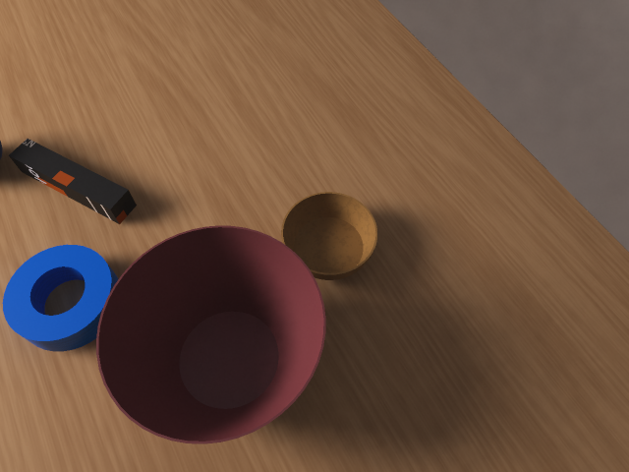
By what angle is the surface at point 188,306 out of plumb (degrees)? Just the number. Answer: 27
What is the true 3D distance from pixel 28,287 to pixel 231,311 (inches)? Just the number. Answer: 5
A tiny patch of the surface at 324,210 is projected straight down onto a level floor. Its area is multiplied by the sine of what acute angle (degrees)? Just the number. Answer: 27
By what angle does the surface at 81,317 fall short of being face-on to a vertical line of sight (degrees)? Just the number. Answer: 0
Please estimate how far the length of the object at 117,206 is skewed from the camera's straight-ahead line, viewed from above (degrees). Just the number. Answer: 61
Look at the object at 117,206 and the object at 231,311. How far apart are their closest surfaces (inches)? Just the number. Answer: 3
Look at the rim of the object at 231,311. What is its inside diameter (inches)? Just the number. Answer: 4
